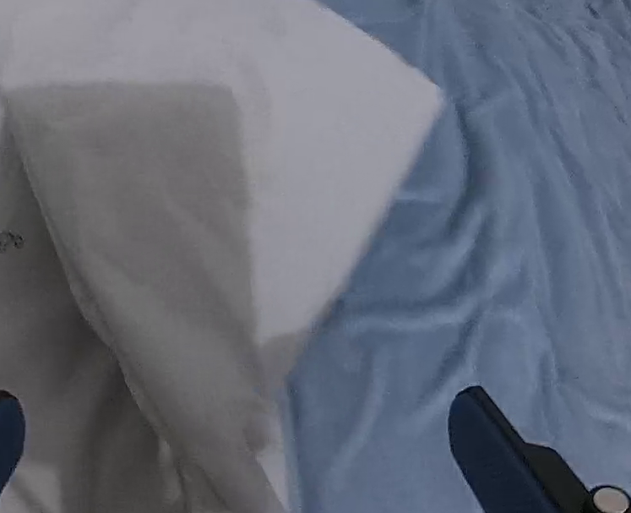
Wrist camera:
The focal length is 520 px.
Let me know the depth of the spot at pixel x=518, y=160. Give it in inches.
16 inches
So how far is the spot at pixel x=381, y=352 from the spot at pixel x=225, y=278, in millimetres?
112 millimetres
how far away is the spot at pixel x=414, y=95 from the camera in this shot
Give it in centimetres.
30 centimetres
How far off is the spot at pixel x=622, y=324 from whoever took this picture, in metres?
0.35 metres
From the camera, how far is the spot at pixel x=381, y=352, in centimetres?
28 centimetres
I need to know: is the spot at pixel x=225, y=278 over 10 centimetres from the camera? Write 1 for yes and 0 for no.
1
